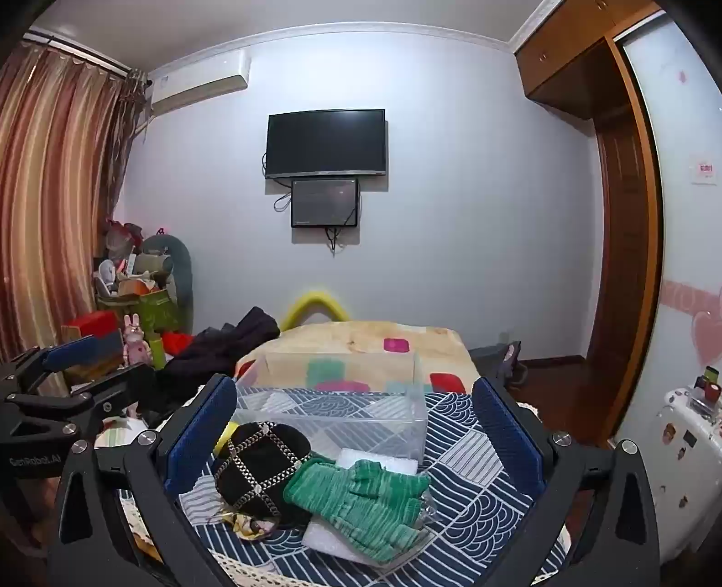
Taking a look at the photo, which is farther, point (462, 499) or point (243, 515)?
point (462, 499)

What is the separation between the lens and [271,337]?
3.220 feet

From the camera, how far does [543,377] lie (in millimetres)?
1690

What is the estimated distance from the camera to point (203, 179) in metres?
1.59

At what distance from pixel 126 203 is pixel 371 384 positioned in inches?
94.27

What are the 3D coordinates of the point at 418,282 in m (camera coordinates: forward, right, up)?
(1.711, 0.354, 0.071)

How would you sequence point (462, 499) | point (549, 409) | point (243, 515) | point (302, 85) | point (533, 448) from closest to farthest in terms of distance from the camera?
1. point (533, 448)
2. point (243, 515)
3. point (462, 499)
4. point (549, 409)
5. point (302, 85)

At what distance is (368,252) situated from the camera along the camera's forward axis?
5.513 feet

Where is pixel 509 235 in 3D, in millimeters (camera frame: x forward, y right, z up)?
(1637, 967, 379)

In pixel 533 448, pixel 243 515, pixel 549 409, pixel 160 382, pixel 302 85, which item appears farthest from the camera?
pixel 302 85

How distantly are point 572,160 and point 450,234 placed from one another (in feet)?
4.06

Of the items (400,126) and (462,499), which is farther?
(400,126)

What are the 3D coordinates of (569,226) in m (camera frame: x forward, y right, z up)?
(1.601, 1.522, 0.494)

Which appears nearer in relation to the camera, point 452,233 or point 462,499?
point 462,499

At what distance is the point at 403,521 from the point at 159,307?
1.79m

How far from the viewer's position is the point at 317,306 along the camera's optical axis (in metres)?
1.74

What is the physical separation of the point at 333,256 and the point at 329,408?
53.15 inches

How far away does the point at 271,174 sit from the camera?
1.53 meters

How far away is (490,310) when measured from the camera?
5.714ft

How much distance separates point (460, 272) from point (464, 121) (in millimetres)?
997

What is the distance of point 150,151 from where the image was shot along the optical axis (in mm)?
1530

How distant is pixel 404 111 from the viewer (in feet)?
4.91

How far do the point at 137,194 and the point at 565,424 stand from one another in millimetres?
3321
